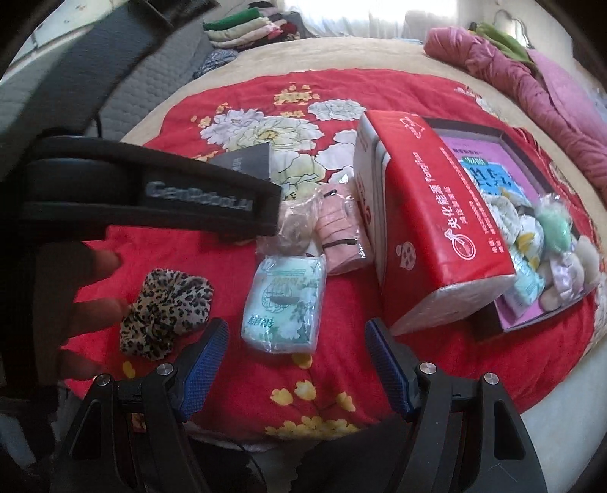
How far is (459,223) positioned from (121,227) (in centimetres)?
38.1

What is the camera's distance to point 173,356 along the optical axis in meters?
0.174

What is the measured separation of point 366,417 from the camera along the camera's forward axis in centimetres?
15.6

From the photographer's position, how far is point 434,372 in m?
0.070

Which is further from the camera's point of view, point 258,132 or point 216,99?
point 216,99

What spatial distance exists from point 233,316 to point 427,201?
0.173m

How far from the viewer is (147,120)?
1.929ft

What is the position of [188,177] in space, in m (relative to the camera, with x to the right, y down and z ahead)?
(-0.029, -0.022, 0.054)

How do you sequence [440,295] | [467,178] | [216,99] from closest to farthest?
1. [440,295]
2. [467,178]
3. [216,99]

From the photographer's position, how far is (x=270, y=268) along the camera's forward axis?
0.623ft

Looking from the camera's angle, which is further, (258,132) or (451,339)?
(258,132)

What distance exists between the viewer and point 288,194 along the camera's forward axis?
267mm

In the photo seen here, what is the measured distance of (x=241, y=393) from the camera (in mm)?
164

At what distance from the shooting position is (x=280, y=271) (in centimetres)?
18.3

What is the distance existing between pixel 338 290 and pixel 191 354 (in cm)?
13.4

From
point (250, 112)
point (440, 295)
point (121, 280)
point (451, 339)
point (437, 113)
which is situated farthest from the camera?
point (250, 112)

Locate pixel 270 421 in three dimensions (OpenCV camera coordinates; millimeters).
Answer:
(-23, 133, 159)

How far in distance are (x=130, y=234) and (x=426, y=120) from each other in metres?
0.457

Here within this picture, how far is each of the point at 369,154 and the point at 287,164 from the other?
5.41 inches

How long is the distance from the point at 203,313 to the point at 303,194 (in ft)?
0.537

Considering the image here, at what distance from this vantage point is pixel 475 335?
0.152 meters

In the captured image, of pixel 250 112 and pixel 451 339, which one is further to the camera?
pixel 250 112

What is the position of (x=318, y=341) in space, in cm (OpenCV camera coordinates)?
(1.5, 6.4, 17.4)
